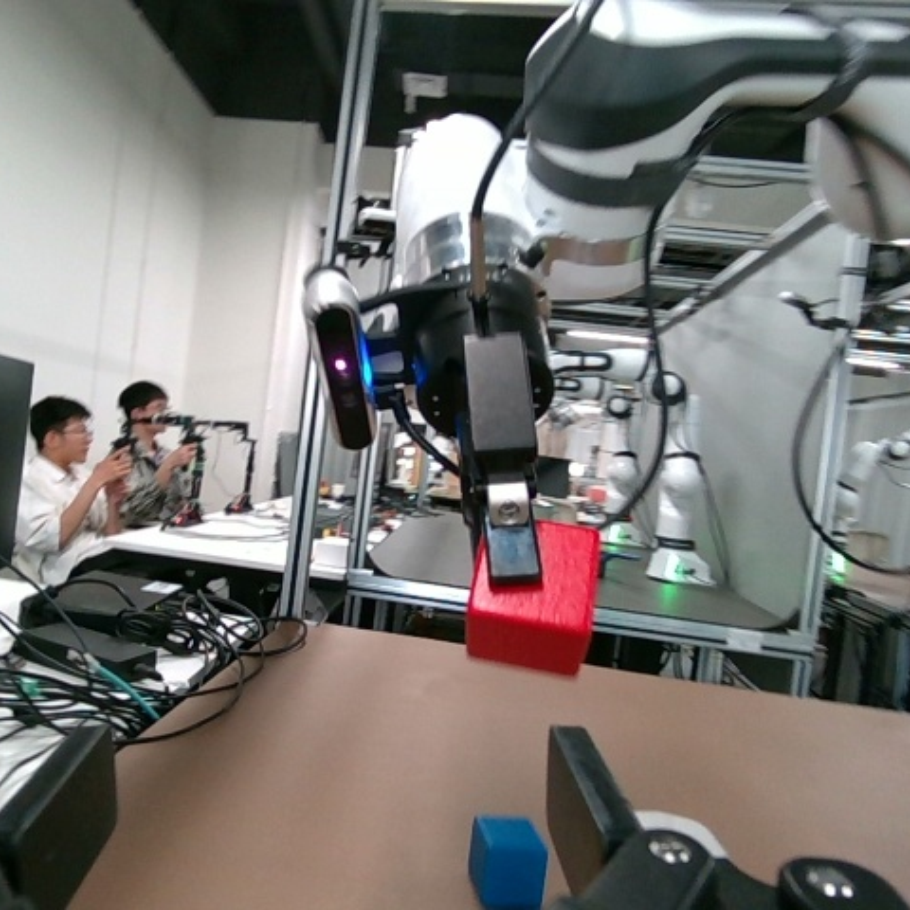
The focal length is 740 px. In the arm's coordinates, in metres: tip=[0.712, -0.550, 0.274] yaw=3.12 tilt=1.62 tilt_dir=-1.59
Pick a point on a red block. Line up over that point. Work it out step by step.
Red block: at (535, 626)
Going straight down, the gripper lands: below the image
Offset right in the image ≈ 0.089 m
Offset up in the image ≈ 0.195 m
Image right, in the arm's axes = (cos(yaw), sin(yaw)) = (cos(3.12), sin(3.12)) = (-1.000, 0.022)
Image up, in the arm's axes = (-sin(yaw), cos(yaw)) = (-0.022, -1.000)
Move = offset right · image right + offset up · image up = 0.089 · (-1.000, 0.022) + 0.195 · (-0.022, -1.000) = (-0.093, -0.193) m
New position = tip + move = (0.712, -0.550) + (-0.093, -0.193) = (0.619, -0.743) m
Distance to move = √((-0.093)² + (-0.193)²) = 0.214 m
Lined up before moving (within 0.02 m)? 0.214 ≥ 0.02, so no
